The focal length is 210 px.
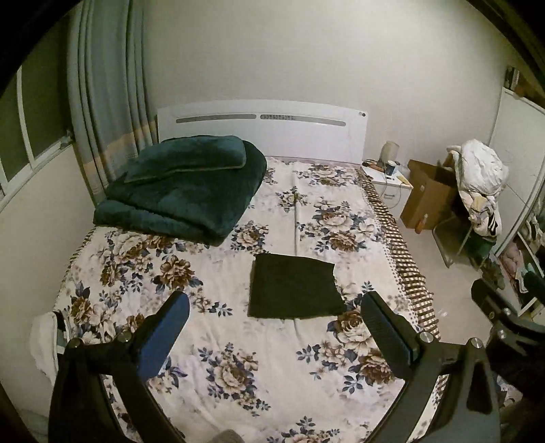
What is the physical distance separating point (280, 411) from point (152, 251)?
0.778m

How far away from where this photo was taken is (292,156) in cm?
167.6

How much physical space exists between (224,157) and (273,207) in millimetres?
365

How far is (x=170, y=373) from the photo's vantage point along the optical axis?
0.456 m

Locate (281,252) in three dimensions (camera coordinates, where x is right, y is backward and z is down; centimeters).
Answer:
(2.8, -85.4, 8.7)

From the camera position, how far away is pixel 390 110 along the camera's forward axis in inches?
55.41

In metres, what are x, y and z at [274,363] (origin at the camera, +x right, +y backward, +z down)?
(-0.001, -0.536, 0.395)

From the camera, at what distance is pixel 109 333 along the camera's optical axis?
49.8cm

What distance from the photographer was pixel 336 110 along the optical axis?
1.439 meters

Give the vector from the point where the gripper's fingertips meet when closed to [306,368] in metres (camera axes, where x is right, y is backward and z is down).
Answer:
(0.095, -0.393, 0.379)

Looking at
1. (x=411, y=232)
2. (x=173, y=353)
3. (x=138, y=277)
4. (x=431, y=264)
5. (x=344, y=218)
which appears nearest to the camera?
(x=173, y=353)

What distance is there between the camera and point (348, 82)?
1292mm

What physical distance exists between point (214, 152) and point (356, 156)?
1.241 metres

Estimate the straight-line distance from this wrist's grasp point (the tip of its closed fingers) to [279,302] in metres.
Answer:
0.586

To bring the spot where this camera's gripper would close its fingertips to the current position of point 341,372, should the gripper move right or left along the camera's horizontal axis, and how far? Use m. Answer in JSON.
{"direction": "right", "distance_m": 0.205}

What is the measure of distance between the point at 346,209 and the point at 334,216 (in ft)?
0.350

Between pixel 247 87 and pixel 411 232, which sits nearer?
pixel 247 87

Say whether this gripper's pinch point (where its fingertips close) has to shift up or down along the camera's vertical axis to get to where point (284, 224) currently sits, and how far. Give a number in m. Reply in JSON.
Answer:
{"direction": "up", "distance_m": 0.069}

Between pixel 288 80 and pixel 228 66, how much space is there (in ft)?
1.627

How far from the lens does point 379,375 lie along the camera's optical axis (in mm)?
487

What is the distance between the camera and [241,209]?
97.1 cm

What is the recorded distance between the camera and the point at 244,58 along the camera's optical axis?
1.187m

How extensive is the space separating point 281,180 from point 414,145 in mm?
1482

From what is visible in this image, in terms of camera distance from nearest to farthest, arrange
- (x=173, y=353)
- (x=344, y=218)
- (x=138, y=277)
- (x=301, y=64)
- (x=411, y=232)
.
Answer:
1. (x=173, y=353)
2. (x=138, y=277)
3. (x=344, y=218)
4. (x=301, y=64)
5. (x=411, y=232)

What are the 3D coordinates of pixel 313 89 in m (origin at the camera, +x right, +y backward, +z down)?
(0.314, -1.357, -1.134)

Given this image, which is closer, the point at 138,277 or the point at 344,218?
the point at 138,277

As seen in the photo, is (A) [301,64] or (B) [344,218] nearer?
(B) [344,218]
